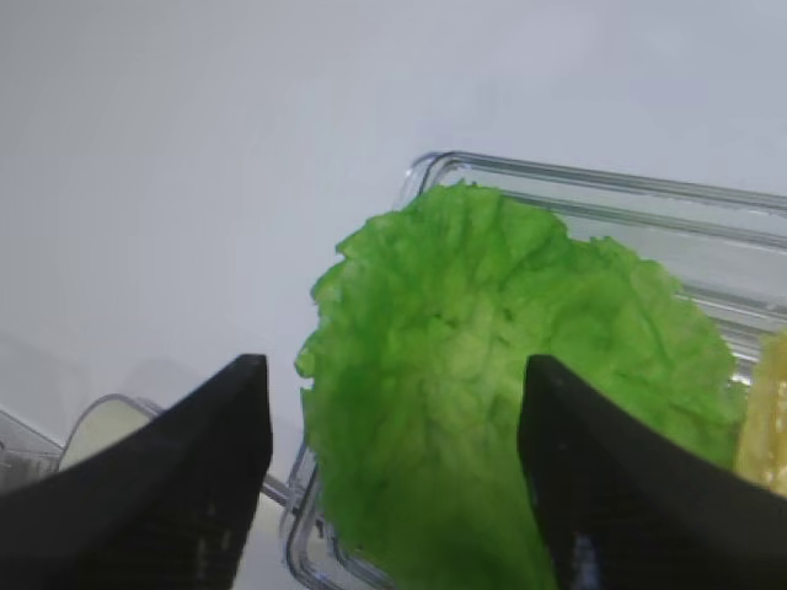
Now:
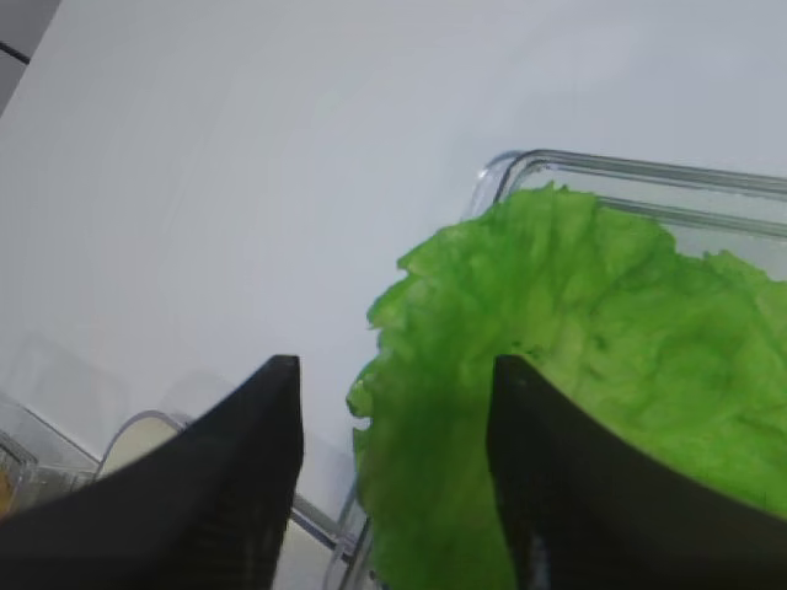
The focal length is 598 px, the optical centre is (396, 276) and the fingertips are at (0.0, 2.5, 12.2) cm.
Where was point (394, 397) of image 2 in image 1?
[333, 357]
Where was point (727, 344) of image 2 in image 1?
[607, 313]
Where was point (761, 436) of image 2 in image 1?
[633, 387]
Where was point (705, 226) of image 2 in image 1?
[590, 216]
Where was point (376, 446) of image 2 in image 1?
[319, 400]
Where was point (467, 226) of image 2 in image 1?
[393, 216]
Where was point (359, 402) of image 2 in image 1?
[305, 365]
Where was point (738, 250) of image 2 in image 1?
[617, 235]
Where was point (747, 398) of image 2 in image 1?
[622, 356]
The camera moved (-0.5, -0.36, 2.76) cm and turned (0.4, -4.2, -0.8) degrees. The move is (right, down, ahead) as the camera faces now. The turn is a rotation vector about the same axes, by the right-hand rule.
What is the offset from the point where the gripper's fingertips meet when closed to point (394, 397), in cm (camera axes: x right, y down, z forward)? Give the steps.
Same point in image 1: (333, 357)
Lens distortion: small
Corrected for the turn = (333, 357) rotated by (-0.4, 4.2, 0.8) degrees = (376, 360)
Disparity in y = 360 - 397 = -37 px
Pixels from centre = 360 - 276 = 84 px
Depth = (focal length · move down - pixels from centre · move ahead) / disparity = (598 · (-0.36) - 84 · 2.76) / (-37) = (-215.28 - 231.84) / (-37) = -447.12 / (-37) = 12.1 cm
Right of the camera = (x - centre x) · depth / focal length = (394 - 396) · 12.1 / 598 = 0.0 cm
Down from the camera = (y - centre y) · depth / focal length = (397 - 276) · 12.1 / 598 = 2.4 cm
From the fingertips = (right, down, depth) - fingertips = (0.0, 2.4, 12.1) - (0.0, 2.5, 12.2) = (0.0, -0.1, -0.1) cm
Would the fingertips close on that exact spot? yes
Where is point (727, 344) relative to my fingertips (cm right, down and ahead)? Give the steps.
Same point in image 1: (607, 313)
Lens distortion: small
Corrected for the turn = (607, 313) rotated by (-0.4, 4.2, 0.8) degrees = (657, 322)
Disparity in x = 657 - 727 = -70 px
Pixels from centre = 657 - 396 = 261 px
Depth = (focal length · move right - pixels from centre · move ahead) / disparity = (598 · (-0.5) - 261 · 2.76) / (-70) = (-299 - 720.36) / (-70) = -1019.36 / (-70) = 14.6 cm
Right of the camera = (x - centre x) · depth / focal length = (727 - 396) · 14.6 / 598 = 8.1 cm
Down from the camera = (y - centre y) · depth / focal length = (344 - 276) · 14.6 / 598 = 1.7 cm
From the fingertips = (right, down, depth) - fingertips = (8.1, 1.7, 14.6) - (0.0, 2.5, 12.2) = (8.1, -0.8, 2.4) cm
Would the fingertips close on that exact spot? no
